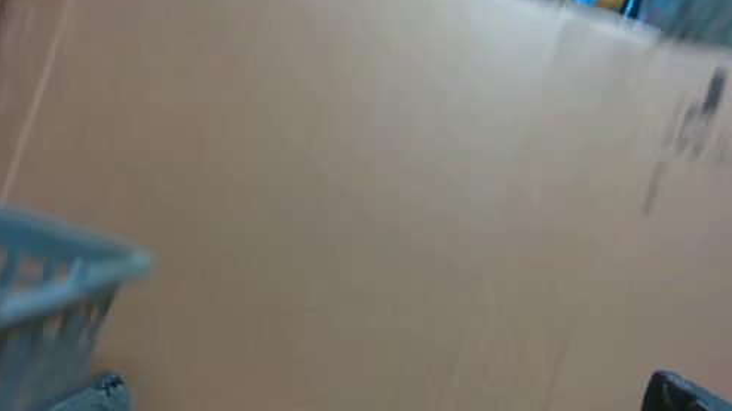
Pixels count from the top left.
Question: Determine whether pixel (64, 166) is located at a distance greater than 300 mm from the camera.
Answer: Yep.

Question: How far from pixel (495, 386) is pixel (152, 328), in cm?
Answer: Pixel (152, 328) and pixel (495, 386) sit about 47.0 cm from each other.

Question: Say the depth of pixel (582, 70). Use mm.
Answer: Pixel (582, 70) is at a depth of 662 mm.

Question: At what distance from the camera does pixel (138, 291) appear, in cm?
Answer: The camera is separated from pixel (138, 291) by 64.6 cm.

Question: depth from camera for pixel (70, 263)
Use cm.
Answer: The depth of pixel (70, 263) is 44.3 cm.

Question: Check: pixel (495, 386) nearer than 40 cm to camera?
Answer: Nope.

